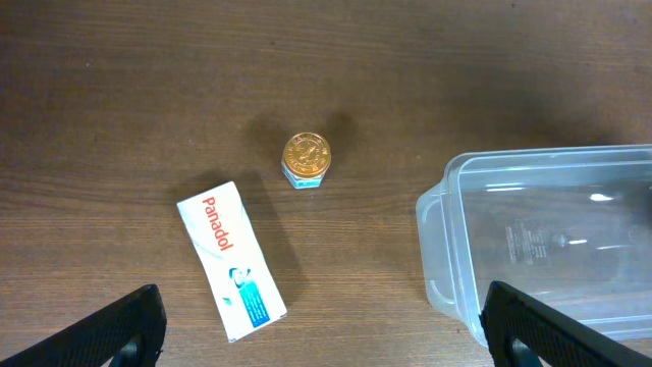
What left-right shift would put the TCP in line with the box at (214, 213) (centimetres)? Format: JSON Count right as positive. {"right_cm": -9.4}
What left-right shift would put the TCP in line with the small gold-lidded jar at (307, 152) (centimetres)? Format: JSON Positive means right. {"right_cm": -1.7}
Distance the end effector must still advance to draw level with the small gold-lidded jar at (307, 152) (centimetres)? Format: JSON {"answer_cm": 18.8}
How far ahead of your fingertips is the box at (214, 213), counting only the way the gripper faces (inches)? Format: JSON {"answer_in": 6.5}
